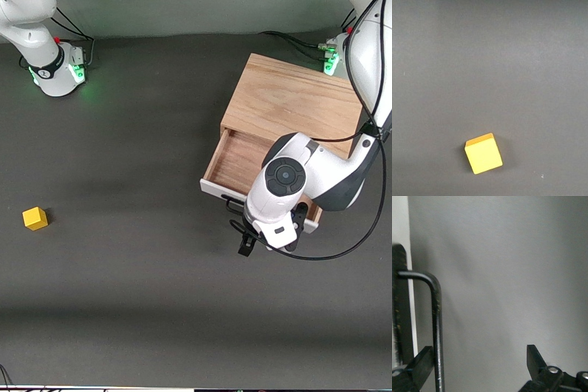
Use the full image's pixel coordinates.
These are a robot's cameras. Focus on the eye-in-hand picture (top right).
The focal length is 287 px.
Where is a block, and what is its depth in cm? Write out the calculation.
Position in the image: (483, 154)
Endpoints: (467, 159), (498, 148)
Span in pixels = √((498 − 467)² + (159 − 148)²) = 33 px
True span ≈ 5.4 cm
Distance from the camera = focal length × true span / span in pixels = 287 × 5.4 / 33 = 47.0 cm
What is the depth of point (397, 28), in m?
0.482
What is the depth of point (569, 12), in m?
0.473
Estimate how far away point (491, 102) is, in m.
0.503
